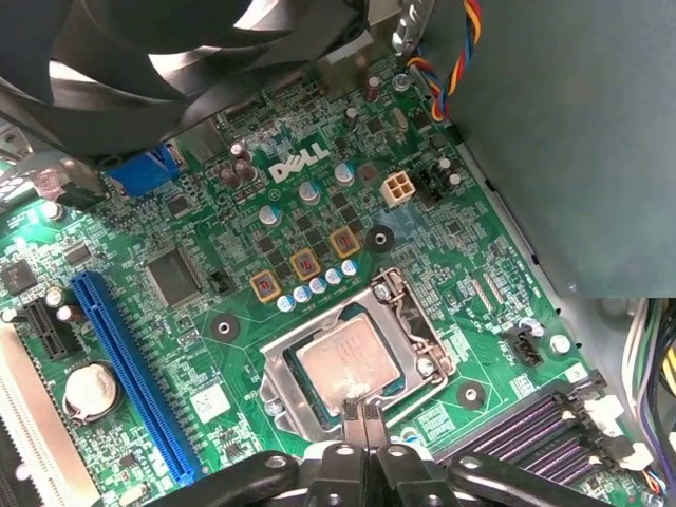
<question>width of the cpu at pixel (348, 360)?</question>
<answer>3.3 cm</answer>
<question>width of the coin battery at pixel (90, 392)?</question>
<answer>2.4 cm</answer>
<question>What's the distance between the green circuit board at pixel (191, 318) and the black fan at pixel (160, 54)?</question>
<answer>10.8 cm</answer>
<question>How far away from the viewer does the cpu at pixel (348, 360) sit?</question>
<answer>16.6 cm</answer>
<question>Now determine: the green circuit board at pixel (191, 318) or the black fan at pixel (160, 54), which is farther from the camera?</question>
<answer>the green circuit board</answer>
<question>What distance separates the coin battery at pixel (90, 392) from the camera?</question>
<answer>16.3 cm</answer>
